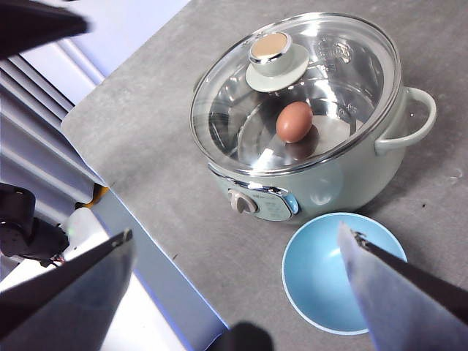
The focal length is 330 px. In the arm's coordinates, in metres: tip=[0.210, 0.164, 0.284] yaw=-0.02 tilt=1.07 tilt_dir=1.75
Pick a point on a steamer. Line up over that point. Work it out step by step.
Steamer: pixel (329, 176)
Where the gripper would land: below the picture
Offset right in the picture ~ 0.038 m
Offset up in the picture ~ 0.136 m
Picture right, in the arm's axes = (cos(yaw), sin(yaw)) = (cos(-0.02), sin(-0.02)) = (1.000, -0.020)
Picture up, in the arm's axes = (-sin(yaw), cos(yaw)) = (0.020, 1.000)
Move = offset right * picture right + offset up * picture up = 0.038 * (1.000, -0.020) + 0.136 * (0.020, 1.000) = (0.041, 0.135) m
Target = tip + move = (0.210, 0.164) + (0.041, 0.135) = (0.251, 0.299) m
Distance to move = sqrt(0.041**2 + 0.135**2) = 0.141 m
Lined up before the move (within 0.02 m)? 0.141 >= 0.02, so no
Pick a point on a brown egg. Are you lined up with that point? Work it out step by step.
Brown egg: pixel (294, 121)
Where the gripper would land: below the picture
Offset right in the picture ~ 0.010 m
Offset up in the picture ~ 0.241 m
Picture right, in the arm's axes = (cos(yaw), sin(yaw)) = (cos(-0.02), sin(-0.02)) = (1.000, -0.020)
Picture up, in the arm's axes = (-sin(yaw), cos(yaw)) = (0.020, 1.000)
Move = offset right * picture right + offset up * picture up = 0.010 * (1.000, -0.020) + 0.241 * (0.020, 1.000) = (0.015, 0.241) m
Target = tip + move = (0.210, 0.164) + (0.015, 0.241) = (0.225, 0.405) m
Distance to move = sqrt(0.015**2 + 0.241**2) = 0.241 m
Lined up (within 0.02 m)? 0.241 >= 0.02, so no
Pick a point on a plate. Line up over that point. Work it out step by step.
Plate: pixel (329, 281)
Where the gripper would land: below the picture
Offset right in the picture ~ 0.017 m
Offset up in the picture ~ 0.070 m
Picture right, in the arm's axes = (cos(yaw), sin(yaw)) = (cos(-0.02), sin(-0.02)) = (1.000, -0.020)
Picture up, in the arm's axes = (-sin(yaw), cos(yaw)) = (0.020, 1.000)
Move = offset right * picture right + offset up * picture up = 0.017 * (1.000, -0.020) + 0.070 * (0.020, 1.000) = (0.018, 0.070) m
Target = tip + move = (0.210, 0.164) + (0.018, 0.070) = (0.228, 0.234) m
Distance to move = sqrt(0.018**2 + 0.070**2) = 0.072 m
Lined up before the move (within 0.02 m)? 0.072 >= 0.02, so no
